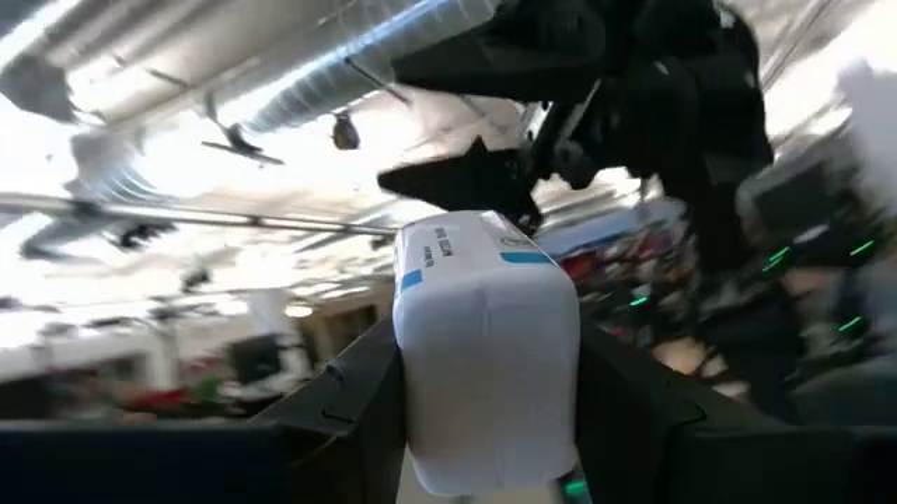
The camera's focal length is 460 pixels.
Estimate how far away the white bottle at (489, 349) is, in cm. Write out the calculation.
Physical span ≈ 3.3 cm
Edge pixels: (404, 360), (578, 339)
Span in pixels = sqrt((578 - 404)^2 + (360 - 339)^2) = 175 px
Depth = focal length * physical span / span in pixels = 460 * 3.3 / 175 = 8.7 cm
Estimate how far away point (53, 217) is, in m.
2.90
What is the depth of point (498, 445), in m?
0.09
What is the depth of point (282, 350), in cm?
379.5
